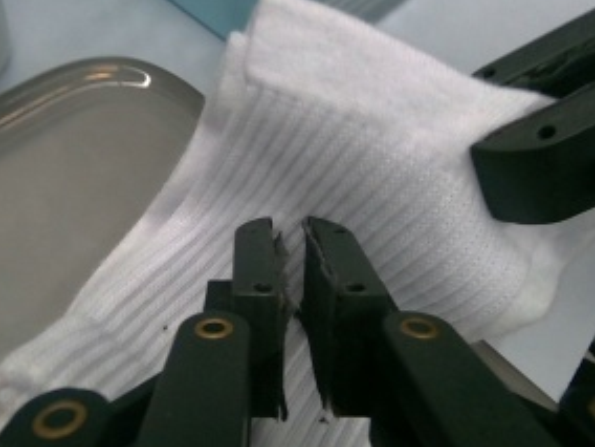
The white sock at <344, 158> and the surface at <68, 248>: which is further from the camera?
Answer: The surface at <68, 248>
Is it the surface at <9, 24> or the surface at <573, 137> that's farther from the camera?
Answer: The surface at <9, 24>
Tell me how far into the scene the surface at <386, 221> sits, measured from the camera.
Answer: 9.1 cm
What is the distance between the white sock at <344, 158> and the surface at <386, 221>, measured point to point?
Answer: 1.5 cm
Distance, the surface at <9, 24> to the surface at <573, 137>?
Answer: 17.5 cm
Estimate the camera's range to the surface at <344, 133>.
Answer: 9.3 cm
